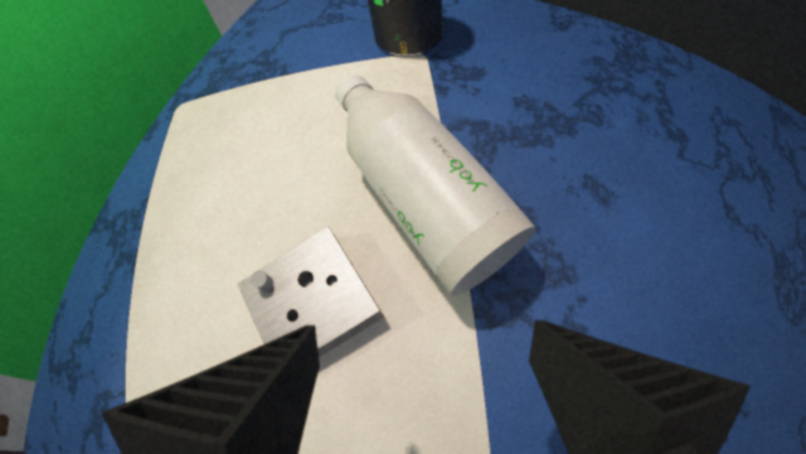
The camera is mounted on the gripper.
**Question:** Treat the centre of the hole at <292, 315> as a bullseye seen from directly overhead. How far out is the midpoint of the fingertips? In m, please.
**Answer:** Around 0.09 m.

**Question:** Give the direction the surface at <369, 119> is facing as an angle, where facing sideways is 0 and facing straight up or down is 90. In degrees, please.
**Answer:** Around 66°.

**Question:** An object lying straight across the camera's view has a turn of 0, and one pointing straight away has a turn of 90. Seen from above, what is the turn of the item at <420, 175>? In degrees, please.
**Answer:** Around 57°.

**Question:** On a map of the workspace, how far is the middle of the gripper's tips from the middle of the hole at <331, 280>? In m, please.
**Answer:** Around 0.08 m.

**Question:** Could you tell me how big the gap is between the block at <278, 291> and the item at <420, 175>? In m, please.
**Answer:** Around 0.04 m.

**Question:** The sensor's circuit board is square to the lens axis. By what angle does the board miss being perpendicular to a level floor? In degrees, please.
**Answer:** Around 65°.

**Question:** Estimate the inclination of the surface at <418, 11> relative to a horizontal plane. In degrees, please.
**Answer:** Around 90°.

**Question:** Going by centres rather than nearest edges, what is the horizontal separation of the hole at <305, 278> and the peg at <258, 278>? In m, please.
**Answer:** Around 0.03 m.

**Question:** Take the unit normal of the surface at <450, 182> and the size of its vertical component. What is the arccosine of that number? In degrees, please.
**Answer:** Around 2°.

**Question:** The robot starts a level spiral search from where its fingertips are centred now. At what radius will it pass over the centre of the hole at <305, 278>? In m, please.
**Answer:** Around 0.10 m.

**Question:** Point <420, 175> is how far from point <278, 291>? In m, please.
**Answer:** Around 0.12 m.

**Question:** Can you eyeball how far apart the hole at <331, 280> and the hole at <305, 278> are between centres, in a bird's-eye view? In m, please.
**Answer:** Around 0.02 m.

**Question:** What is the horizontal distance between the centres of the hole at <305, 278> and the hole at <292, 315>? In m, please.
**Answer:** Around 0.03 m.

